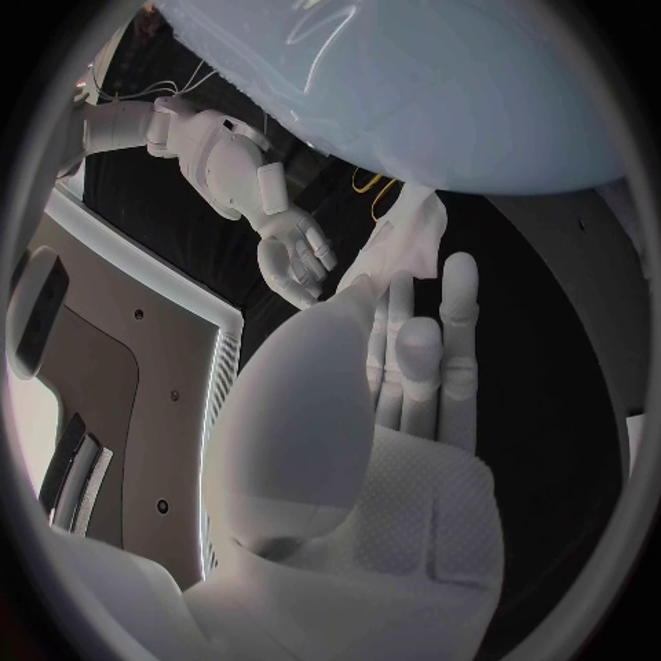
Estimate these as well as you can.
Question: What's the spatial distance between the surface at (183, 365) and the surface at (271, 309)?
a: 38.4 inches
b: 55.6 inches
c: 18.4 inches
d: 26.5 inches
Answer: d

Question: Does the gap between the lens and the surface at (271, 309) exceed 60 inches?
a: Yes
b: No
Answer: b

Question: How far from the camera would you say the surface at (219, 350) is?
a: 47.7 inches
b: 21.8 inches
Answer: a

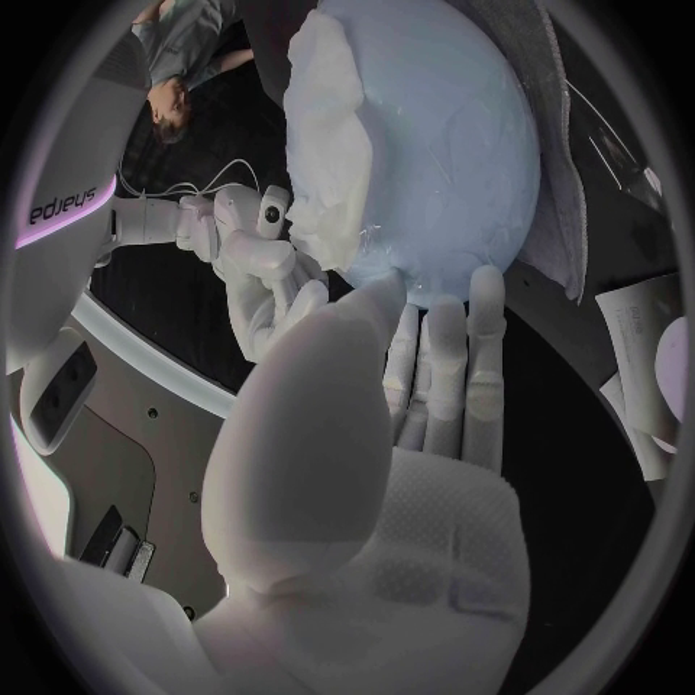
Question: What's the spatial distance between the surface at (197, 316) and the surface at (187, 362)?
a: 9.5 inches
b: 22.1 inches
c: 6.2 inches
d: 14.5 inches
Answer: d

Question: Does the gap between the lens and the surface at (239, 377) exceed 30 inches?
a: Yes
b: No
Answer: a

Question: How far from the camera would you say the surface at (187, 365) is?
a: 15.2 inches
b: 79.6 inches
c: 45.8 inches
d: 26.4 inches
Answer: c

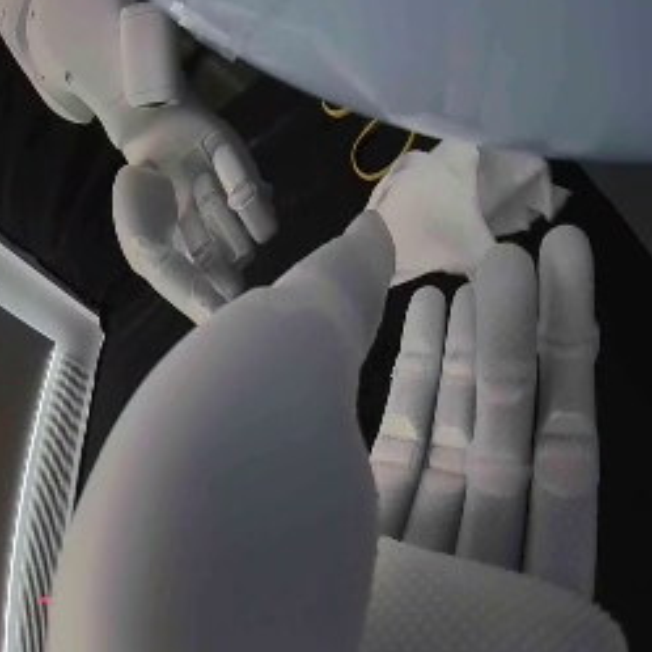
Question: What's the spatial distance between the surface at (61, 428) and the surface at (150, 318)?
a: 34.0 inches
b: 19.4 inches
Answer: b

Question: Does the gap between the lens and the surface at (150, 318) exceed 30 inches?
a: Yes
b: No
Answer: a

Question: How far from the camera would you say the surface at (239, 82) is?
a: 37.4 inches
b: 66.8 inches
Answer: a

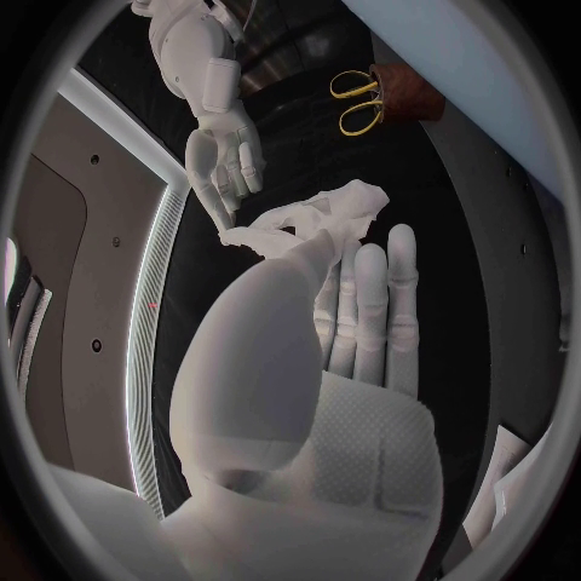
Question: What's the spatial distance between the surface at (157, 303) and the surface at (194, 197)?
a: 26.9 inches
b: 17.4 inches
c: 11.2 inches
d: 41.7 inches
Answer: a

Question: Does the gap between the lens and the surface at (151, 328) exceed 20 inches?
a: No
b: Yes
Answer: b

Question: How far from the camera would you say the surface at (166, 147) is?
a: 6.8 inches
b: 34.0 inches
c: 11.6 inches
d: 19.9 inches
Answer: b

